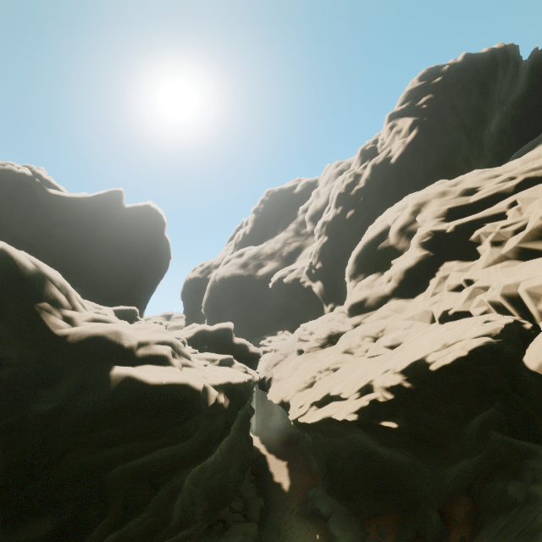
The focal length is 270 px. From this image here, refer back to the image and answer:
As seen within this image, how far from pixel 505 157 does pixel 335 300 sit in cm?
3435

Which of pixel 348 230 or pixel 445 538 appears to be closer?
pixel 445 538

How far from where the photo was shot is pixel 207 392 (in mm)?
7973

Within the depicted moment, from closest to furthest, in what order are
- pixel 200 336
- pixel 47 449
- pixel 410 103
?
pixel 47 449
pixel 200 336
pixel 410 103

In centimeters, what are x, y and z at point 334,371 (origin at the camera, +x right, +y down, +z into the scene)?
(473, 752, 2030)

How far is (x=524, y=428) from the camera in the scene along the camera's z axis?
11.4m

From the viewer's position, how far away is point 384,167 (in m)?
43.1

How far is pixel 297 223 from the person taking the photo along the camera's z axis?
3103 inches

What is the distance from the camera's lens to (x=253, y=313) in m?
69.6

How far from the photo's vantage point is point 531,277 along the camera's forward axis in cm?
1150

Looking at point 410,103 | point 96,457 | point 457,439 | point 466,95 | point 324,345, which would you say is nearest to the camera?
point 96,457

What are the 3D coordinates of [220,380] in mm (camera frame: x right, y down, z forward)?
(-1748, 3803, 9398)

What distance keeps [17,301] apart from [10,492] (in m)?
3.79

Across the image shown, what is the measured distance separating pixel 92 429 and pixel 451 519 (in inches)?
724

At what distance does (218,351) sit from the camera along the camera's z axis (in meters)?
30.2

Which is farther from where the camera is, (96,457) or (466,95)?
(466,95)

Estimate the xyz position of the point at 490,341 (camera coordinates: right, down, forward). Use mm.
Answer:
(8230, 2648, 10148)

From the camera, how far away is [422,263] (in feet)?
68.9

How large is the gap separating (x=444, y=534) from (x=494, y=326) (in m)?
11.6

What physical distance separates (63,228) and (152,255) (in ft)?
36.9

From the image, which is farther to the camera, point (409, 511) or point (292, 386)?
point (292, 386)

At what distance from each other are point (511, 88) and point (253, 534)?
6841 cm

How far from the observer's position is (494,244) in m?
15.8
